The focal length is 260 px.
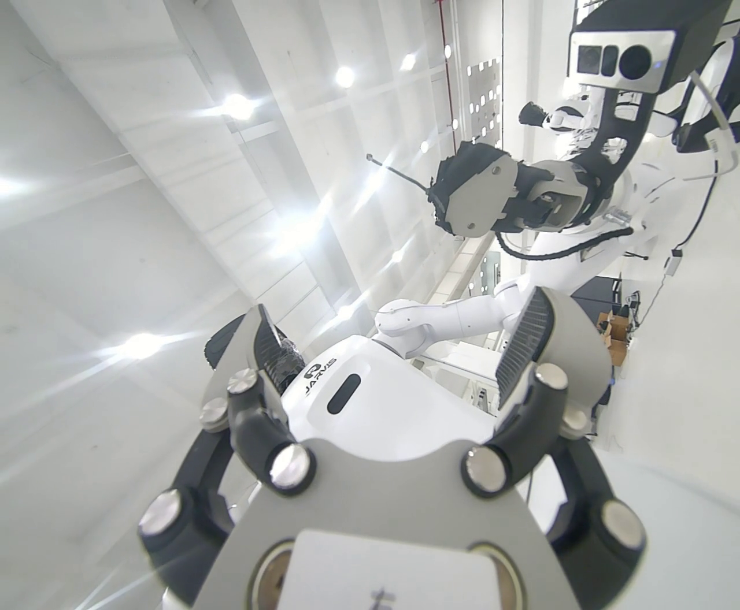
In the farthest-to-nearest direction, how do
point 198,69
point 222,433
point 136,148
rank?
point 198,69 → point 136,148 → point 222,433

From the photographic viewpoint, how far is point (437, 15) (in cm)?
502.1

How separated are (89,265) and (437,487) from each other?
3336 millimetres

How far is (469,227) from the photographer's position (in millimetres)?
231

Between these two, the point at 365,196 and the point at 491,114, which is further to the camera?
the point at 491,114

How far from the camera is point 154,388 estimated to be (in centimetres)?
270.3

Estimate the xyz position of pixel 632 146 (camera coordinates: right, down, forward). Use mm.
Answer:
(184, -106, 198)

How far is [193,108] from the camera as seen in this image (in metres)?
2.354

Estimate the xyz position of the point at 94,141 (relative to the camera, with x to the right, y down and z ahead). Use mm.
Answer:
(-2456, -1184, 2119)

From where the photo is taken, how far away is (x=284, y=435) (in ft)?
0.239

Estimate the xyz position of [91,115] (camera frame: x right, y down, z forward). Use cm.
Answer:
(-244.0, -137.8, 207.4)

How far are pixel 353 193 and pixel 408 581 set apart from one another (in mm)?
4645

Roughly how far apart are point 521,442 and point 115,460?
154.76 inches

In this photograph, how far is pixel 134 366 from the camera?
2481 mm

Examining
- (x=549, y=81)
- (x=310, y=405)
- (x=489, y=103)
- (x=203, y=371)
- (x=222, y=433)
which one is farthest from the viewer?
(x=489, y=103)

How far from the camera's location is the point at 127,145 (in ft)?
6.886

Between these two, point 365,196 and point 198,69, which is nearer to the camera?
point 198,69

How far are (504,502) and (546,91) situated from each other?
6.391 metres

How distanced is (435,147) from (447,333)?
645.4 centimetres

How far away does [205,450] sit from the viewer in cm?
7.7

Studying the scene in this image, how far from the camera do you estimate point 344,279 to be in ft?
15.186

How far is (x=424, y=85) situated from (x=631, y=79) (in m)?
6.407

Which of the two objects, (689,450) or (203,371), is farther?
(203,371)
